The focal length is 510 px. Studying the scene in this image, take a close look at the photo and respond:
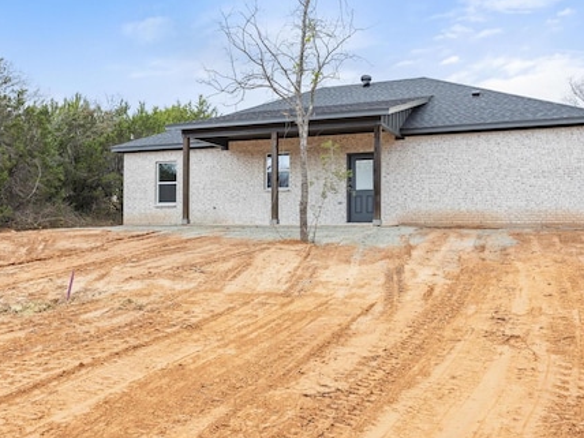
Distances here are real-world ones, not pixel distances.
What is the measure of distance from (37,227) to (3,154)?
2606 mm

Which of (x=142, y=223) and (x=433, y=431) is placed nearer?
(x=433, y=431)

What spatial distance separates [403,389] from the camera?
3847mm

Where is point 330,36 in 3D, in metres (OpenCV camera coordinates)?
(0.87, -4.15, 11.78)

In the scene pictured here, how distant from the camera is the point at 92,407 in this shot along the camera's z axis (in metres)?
3.49

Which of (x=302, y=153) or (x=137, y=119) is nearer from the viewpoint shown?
(x=302, y=153)

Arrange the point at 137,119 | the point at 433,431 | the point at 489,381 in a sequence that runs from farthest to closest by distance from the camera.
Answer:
the point at 137,119
the point at 489,381
the point at 433,431

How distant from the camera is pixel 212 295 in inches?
272

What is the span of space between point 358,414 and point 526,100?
14.2 m

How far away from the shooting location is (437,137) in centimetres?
1445

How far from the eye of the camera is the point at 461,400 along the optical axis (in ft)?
11.9

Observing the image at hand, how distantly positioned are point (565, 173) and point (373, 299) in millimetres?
9180

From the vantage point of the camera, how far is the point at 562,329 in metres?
5.19

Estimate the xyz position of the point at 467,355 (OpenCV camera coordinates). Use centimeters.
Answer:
(155, 121, 455)

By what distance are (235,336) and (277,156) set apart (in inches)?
415

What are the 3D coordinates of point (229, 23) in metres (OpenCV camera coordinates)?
(-1.51, -4.73, 12.53)

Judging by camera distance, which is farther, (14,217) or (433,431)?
(14,217)

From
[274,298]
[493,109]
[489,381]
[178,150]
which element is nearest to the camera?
[489,381]

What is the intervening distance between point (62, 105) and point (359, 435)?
23630 millimetres

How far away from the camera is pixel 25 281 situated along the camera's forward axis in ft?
24.9

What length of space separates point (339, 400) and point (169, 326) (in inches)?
97.5

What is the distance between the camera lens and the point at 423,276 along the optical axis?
25.3 ft

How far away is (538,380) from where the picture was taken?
3982 millimetres
